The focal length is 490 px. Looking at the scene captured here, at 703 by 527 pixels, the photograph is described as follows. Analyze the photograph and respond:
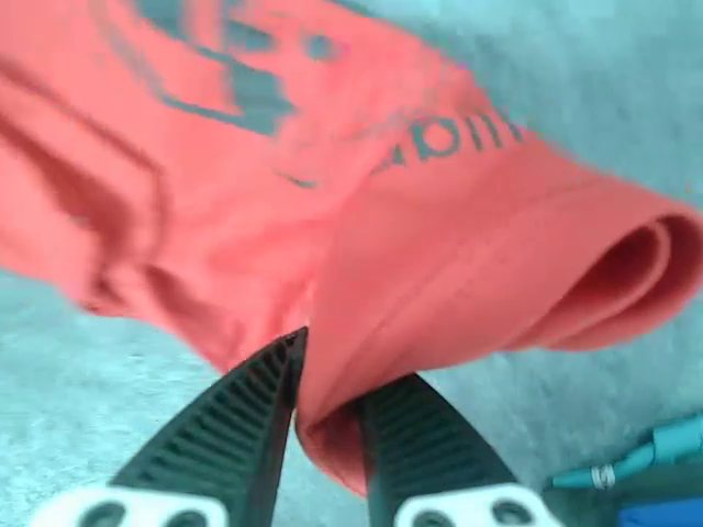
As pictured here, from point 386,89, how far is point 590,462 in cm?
20.5

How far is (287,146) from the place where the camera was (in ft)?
0.578

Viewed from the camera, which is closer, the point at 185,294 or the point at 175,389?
the point at 185,294

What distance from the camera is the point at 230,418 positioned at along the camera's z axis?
0.095 metres

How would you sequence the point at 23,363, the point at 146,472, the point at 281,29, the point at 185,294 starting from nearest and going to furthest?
1. the point at 146,472
2. the point at 281,29
3. the point at 185,294
4. the point at 23,363

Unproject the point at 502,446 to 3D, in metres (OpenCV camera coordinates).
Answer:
(0.068, 0.089, 0.243)

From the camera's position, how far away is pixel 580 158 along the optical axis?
7.42 inches

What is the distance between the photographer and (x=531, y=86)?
178mm

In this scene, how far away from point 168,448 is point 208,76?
127 millimetres

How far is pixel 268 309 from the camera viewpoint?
0.635ft

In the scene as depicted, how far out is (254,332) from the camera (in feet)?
0.651

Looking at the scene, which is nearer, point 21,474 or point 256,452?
point 256,452

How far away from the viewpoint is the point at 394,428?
0.096 meters

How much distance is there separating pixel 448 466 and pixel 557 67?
0.148 meters

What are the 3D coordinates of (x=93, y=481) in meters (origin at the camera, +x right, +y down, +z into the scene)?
(-0.137, 0.111, 0.252)

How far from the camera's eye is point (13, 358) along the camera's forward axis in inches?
8.86

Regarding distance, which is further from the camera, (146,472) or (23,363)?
(23,363)

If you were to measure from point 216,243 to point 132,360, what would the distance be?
81mm

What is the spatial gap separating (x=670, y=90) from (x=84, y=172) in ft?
0.702

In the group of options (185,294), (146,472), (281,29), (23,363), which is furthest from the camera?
(23,363)

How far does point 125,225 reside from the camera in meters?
0.185

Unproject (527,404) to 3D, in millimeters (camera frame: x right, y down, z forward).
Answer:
(78, 66, 234)

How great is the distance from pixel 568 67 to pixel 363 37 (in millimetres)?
73
